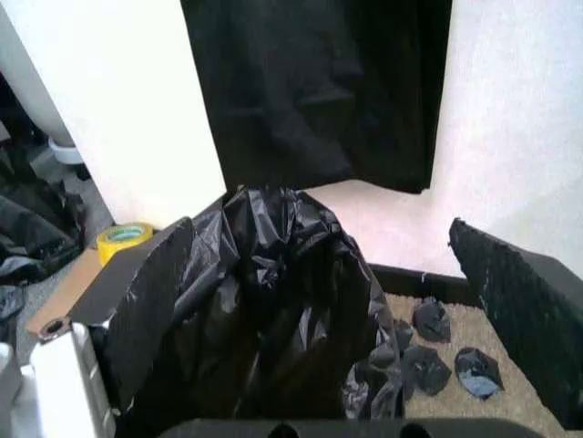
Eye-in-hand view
Question: Guess how far the point at [240, 19] is from the lens.
A: 241 mm
B: 547 mm
C: 363 mm
D: 160 mm
Answer: C

Question: In this picture, how far from the camera is the point at [354, 159]?
A: 976 mm
B: 658 mm
C: 1448 mm
D: 443 mm
Answer: D

Question: how far away is the point at [444, 310] from the camera in this shot
A: 864 mm
B: 561 mm
Answer: B

Question: How far away does the point at [234, 102] sit from the point where this was shot?
A: 416 mm
B: 777 mm
Answer: A

Question: What is the distance between the camera and the point at [445, 306]?
A: 337 mm
B: 569 mm
Answer: B

